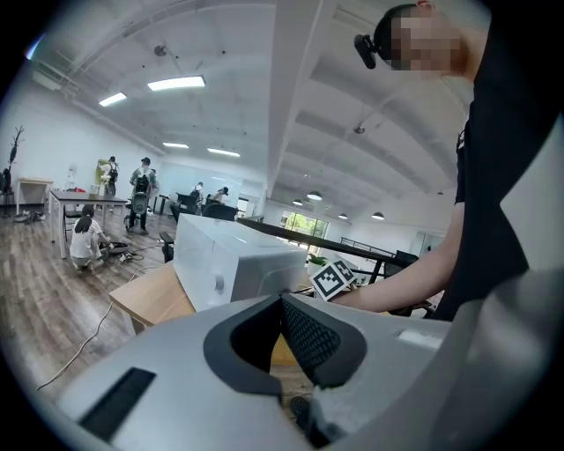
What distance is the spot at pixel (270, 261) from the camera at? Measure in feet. The camera is 1.0 feet from the spot at pixel (270, 261).
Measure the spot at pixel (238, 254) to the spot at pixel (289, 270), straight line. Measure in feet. About 0.6 feet.
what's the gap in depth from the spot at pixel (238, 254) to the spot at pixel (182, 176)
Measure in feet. 13.9 feet behind.
